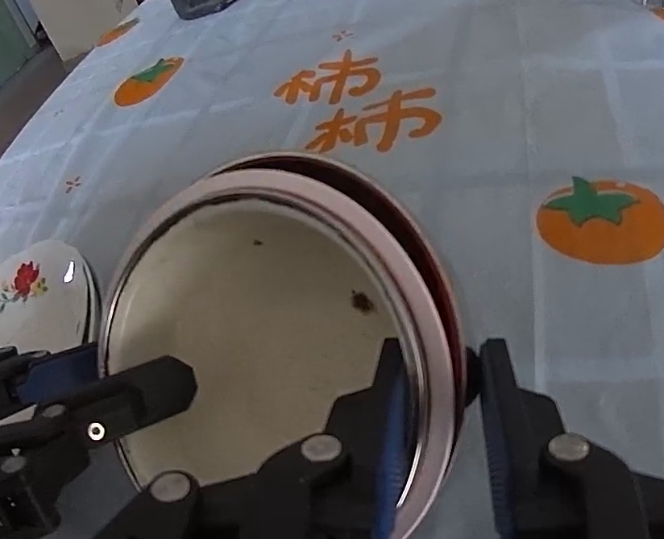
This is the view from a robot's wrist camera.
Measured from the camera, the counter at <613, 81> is 10 inches away.
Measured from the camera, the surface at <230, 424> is 6 inches away.
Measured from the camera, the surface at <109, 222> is 14 inches away.
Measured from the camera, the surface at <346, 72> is 14 inches away.
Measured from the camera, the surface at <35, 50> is 196 inches away.
